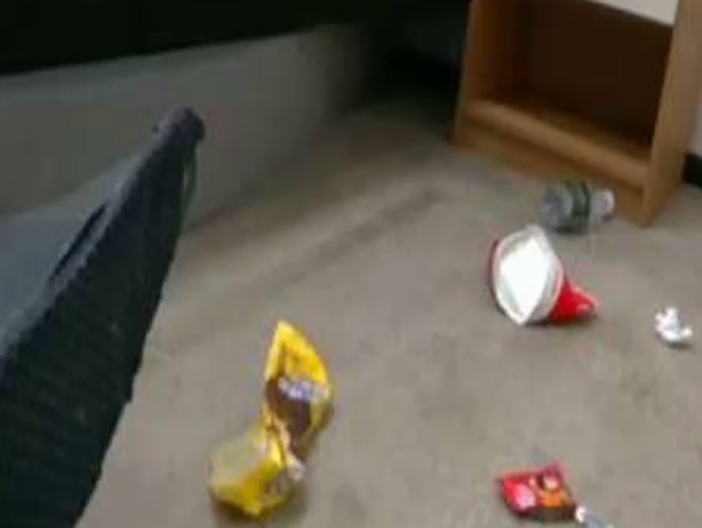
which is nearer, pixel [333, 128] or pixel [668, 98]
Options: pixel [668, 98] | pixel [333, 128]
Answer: pixel [668, 98]
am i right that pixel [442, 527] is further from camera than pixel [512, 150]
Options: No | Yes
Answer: No
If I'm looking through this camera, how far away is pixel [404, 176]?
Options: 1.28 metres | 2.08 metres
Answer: 1.28 metres
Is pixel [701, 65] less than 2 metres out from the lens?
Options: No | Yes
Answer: Yes
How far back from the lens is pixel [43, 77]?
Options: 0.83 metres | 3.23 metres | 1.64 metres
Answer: 0.83 metres
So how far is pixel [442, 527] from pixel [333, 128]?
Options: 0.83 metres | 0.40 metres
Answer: 0.83 metres
